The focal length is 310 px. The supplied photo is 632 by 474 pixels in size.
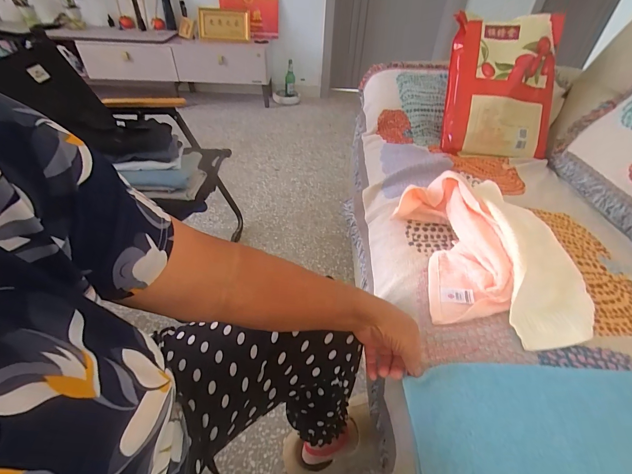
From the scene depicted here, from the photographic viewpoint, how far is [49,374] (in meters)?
0.193

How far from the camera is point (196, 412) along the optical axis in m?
0.408

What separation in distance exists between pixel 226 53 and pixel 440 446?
235.4cm

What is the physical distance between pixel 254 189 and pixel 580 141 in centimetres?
122.0

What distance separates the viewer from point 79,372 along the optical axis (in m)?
0.206

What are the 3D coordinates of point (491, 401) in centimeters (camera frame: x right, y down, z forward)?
(21.3, 19.9, 38.2)

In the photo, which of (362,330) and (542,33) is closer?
(362,330)

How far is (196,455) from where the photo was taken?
0.374 m

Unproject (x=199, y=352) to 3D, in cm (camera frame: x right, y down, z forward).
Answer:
(-16.3, 16.1, 43.9)

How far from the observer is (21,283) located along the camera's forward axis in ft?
0.603

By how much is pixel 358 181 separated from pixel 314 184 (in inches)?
27.55

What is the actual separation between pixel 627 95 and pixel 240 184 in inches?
54.50

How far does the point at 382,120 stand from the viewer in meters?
1.002

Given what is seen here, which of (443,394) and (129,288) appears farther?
(443,394)

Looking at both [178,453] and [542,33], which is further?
[542,33]

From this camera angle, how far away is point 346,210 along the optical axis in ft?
2.615

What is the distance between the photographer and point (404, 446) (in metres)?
0.427

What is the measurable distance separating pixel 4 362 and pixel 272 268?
0.775 ft

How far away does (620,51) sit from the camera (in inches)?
33.89

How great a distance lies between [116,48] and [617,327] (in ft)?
8.595

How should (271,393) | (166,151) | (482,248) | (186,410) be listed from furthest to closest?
(166,151) → (482,248) → (271,393) → (186,410)

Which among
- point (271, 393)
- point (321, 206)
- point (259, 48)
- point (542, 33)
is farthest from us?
point (259, 48)

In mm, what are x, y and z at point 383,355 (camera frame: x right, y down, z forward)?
(98, 171, 455)
